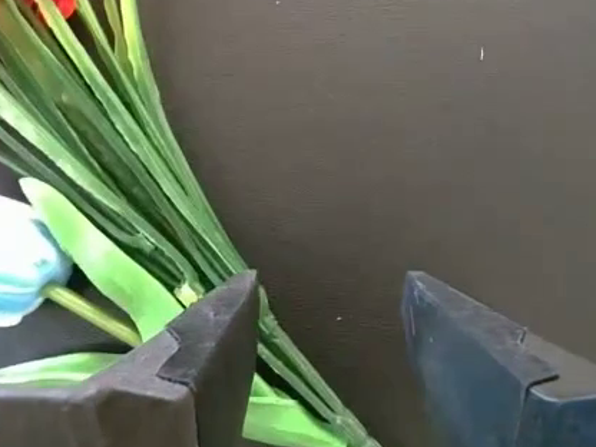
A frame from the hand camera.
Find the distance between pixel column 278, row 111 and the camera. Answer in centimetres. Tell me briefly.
14.5 cm, roughly.

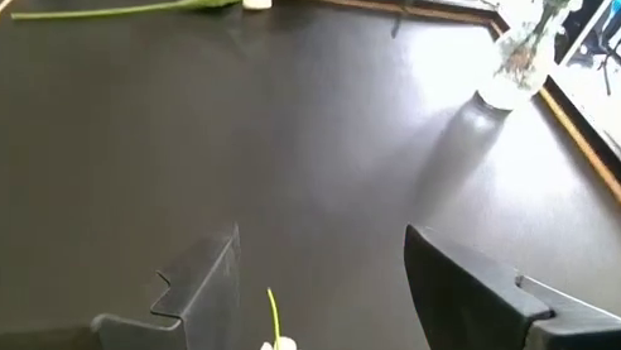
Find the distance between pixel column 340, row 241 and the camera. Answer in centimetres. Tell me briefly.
33.7 cm, roughly.

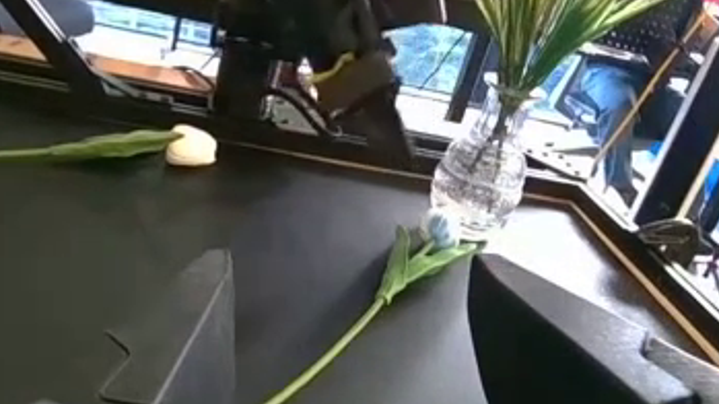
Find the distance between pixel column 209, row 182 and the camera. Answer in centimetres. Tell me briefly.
54.2 cm, roughly.

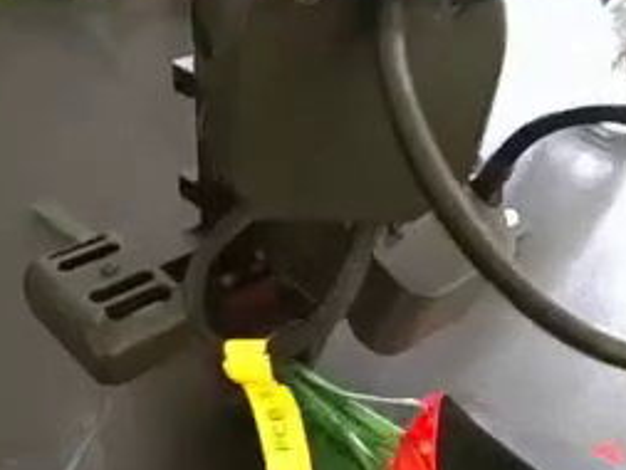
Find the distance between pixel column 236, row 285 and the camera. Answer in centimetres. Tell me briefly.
26.9 cm, roughly.

